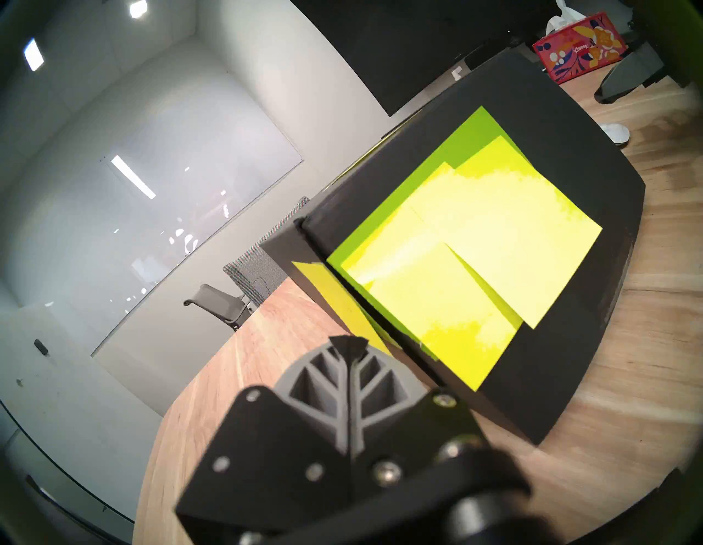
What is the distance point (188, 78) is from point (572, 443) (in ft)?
11.054

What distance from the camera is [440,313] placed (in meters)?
0.109

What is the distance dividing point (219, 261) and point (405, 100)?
6.759ft

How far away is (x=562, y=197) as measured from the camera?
128mm

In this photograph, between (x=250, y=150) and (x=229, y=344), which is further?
(x=250, y=150)

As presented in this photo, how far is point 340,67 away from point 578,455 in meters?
2.055

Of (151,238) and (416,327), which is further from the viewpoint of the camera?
(151,238)

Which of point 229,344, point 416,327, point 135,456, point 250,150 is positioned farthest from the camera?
point 250,150

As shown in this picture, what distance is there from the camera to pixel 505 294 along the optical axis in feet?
0.357

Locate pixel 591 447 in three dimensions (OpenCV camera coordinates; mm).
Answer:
(113, 83, 95)

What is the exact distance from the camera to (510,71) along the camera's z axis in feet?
0.514

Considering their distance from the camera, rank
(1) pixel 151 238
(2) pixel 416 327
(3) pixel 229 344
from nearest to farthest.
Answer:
1. (2) pixel 416 327
2. (3) pixel 229 344
3. (1) pixel 151 238

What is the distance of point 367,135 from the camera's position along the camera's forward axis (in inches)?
75.52

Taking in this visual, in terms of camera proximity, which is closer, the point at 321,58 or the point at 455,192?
the point at 455,192

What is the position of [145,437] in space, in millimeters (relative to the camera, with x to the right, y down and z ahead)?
(-1546, 1261, 1685)

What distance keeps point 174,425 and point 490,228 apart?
2.390ft

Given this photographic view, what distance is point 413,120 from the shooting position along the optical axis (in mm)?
134

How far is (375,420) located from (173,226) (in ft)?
9.053

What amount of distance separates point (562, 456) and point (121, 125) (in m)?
3.249

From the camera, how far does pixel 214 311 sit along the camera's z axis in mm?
1559

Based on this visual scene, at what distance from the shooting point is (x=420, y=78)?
116.4cm

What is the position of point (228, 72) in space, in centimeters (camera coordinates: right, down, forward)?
(-123.4, -201.4, 240.7)

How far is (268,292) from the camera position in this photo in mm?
1016
